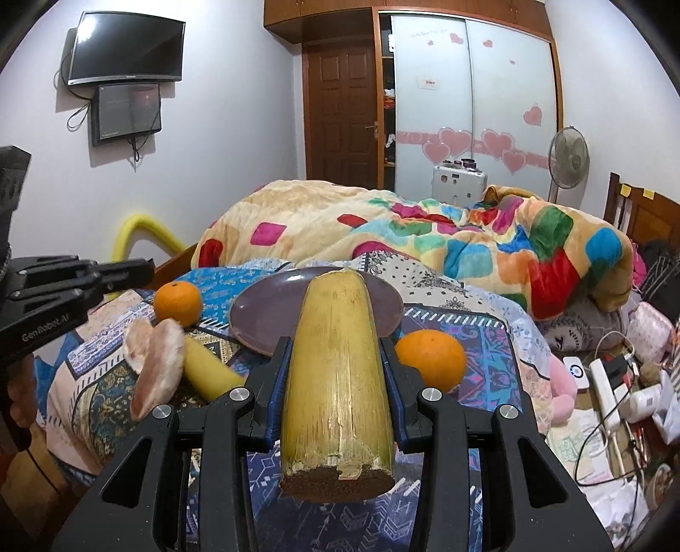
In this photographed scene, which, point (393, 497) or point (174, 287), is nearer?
point (393, 497)

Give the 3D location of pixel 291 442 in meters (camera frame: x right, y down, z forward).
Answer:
(-0.012, 0.047, 0.066)

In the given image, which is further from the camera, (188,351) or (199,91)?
(199,91)

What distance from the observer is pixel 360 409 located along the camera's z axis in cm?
7.1

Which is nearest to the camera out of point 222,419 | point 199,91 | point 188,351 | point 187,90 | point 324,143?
point 222,419

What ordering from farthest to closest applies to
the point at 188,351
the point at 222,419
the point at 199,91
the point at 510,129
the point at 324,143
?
the point at 324,143, the point at 510,129, the point at 199,91, the point at 188,351, the point at 222,419

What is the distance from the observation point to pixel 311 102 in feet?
7.633

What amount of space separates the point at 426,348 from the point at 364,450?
0.141 m

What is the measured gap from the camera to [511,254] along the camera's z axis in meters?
0.511

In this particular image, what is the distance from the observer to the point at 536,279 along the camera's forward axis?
17.35 inches

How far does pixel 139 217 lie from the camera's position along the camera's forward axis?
1020 mm

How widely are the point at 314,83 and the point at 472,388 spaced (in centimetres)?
299.5

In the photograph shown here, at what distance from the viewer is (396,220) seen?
0.811 m

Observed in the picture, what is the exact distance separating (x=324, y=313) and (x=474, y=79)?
7.295 feet

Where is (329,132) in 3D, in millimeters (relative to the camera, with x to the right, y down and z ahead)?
(-30, -1567, 2441)

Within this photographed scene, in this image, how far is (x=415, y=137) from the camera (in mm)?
1733

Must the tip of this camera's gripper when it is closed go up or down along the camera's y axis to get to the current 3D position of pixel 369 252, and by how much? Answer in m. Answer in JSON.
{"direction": "up", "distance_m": 0.094}

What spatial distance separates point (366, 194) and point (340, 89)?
2.019 metres

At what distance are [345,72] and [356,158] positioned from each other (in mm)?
972

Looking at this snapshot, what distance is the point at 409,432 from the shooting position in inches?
2.57

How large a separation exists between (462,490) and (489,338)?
9.82 inches

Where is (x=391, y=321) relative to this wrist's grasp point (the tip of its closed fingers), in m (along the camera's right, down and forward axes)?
(0.058, 0.003, 0.126)

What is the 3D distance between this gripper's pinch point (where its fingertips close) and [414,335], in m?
0.101

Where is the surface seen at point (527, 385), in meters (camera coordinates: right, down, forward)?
(0.334, 0.178, 0.333)

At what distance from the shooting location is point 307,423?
0.069 metres

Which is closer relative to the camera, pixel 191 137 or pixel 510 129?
pixel 191 137

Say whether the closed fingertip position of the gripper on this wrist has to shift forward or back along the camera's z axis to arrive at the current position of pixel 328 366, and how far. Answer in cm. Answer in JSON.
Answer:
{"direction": "back", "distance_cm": 4.3}
